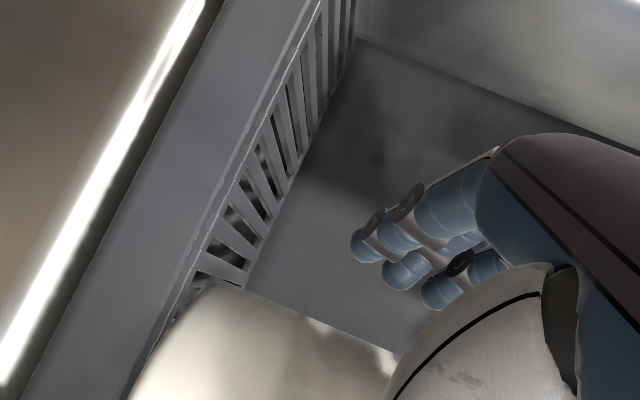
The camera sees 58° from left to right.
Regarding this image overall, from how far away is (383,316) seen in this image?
0.887ft

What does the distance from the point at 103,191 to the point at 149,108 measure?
29 mm

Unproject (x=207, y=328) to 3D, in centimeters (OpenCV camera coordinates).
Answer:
(-3.0, 3.5, 15.8)

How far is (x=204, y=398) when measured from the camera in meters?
0.147

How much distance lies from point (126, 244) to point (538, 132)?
0.690 feet

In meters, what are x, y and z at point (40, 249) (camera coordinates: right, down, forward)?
(-0.082, 0.014, 0.170)

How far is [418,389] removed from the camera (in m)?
0.080

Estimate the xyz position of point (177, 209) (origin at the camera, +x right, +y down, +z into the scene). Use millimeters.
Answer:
(-39, 3, 159)

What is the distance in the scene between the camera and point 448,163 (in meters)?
0.284

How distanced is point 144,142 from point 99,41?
0.034 meters

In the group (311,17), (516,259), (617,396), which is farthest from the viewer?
(311,17)

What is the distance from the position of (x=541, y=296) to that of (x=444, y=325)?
0.045 ft

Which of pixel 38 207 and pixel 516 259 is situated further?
pixel 38 207

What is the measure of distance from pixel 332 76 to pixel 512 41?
7.7cm

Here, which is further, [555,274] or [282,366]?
[282,366]

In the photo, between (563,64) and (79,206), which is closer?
(79,206)

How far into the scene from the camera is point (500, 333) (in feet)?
0.242

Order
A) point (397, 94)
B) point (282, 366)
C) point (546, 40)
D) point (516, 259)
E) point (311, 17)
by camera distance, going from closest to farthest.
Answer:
point (516, 259), point (282, 366), point (311, 17), point (546, 40), point (397, 94)

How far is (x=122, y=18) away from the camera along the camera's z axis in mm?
183

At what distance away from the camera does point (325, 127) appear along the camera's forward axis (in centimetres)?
28.8

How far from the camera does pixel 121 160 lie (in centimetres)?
17.8

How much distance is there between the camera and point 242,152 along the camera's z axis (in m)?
0.168
